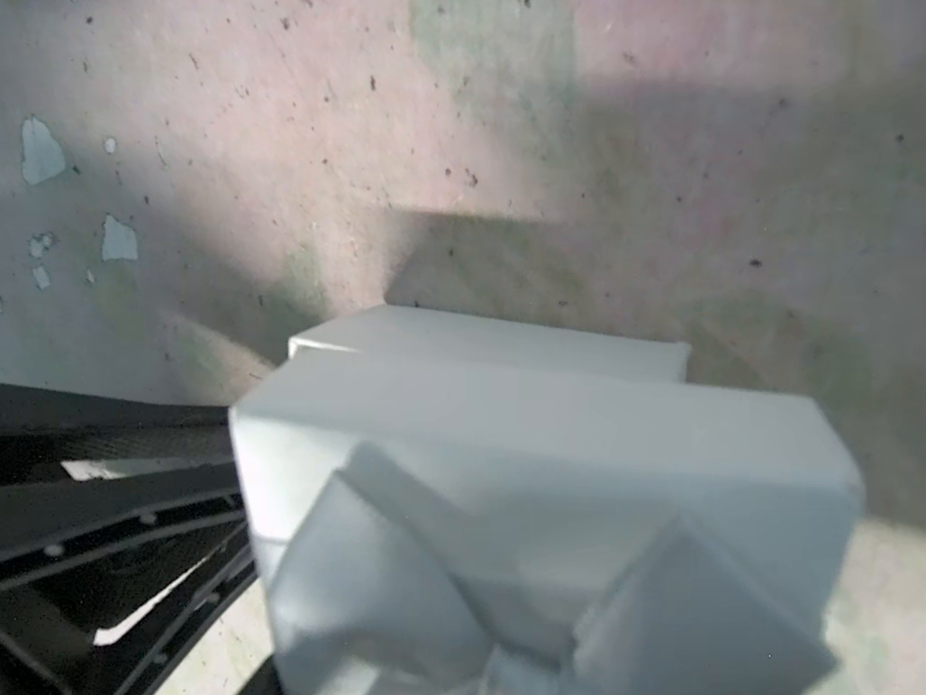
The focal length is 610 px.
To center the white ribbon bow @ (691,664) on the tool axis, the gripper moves 2 centimeters right and 3 centimeters up.
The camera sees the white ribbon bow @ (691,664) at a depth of 6 centimeters.
